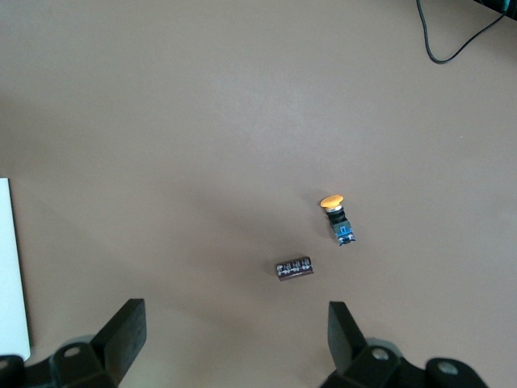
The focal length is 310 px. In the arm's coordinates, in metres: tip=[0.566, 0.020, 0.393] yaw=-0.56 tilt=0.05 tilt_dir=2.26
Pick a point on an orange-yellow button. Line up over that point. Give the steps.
Orange-yellow button: at (333, 201)
Going straight down, the gripper lands at: (263, 206)
Offset right in the image ≈ 0.115 m
Offset up in the image ≈ 0.013 m
Image right, in the arm's axes = (cos(yaw), sin(yaw)) = (cos(-0.56), sin(-0.56)) = (0.847, -0.531)
Image up, in the arm's axes = (-sin(yaw), cos(yaw)) = (0.531, 0.847)
Move = offset right * image right + offset up * image up = 0.115 * (0.847, -0.531) + 0.013 * (0.531, 0.847) = (0.104, -0.050) m
Target = tip + move = (0.566, 0.020) + (0.104, -0.050) = (0.670, -0.030) m
Length of the move = sqrt(0.104^2 + (-0.050)^2) = 0.115 m
Lined up already (within 0.02 m)? 0.115 >= 0.02, so no
